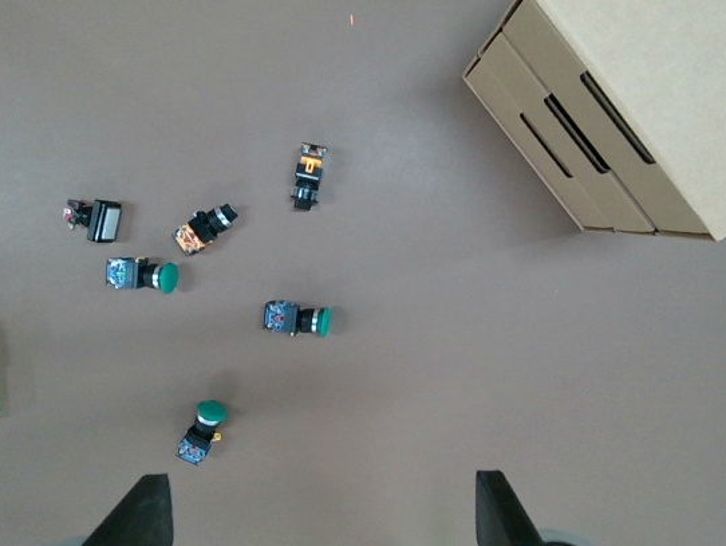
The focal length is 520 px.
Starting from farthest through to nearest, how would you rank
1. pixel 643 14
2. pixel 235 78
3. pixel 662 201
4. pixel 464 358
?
1. pixel 464 358
2. pixel 235 78
3. pixel 662 201
4. pixel 643 14

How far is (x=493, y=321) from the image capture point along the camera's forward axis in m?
0.665

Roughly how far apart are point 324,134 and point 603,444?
0.544 metres

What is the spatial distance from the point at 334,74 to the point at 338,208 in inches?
6.27

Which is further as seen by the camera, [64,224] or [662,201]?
[64,224]

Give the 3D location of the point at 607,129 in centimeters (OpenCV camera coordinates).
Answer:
(19.9, -11.6, 42.6)

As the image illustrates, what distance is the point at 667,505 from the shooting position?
0.695 metres

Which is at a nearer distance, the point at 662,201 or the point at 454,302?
the point at 662,201

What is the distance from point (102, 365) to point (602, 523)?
2.320 ft

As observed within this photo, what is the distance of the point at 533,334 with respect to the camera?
667 millimetres

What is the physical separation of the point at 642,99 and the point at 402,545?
61.2 centimetres

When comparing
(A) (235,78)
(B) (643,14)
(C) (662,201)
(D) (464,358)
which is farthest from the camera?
(D) (464,358)

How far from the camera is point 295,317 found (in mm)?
636

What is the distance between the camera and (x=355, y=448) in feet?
2.243

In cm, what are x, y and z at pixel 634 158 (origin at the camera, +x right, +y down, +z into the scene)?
(21.9, -9.2, 42.2)

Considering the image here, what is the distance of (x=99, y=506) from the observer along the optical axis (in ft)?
2.267

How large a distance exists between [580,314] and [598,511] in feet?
0.914

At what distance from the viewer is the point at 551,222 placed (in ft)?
2.134

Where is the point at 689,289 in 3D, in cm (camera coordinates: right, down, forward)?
(41.7, 2.1, 66.1)

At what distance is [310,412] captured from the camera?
677 millimetres

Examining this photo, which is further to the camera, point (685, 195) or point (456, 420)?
point (456, 420)

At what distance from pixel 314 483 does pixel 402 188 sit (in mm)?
407

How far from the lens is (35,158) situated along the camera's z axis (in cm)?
63.8
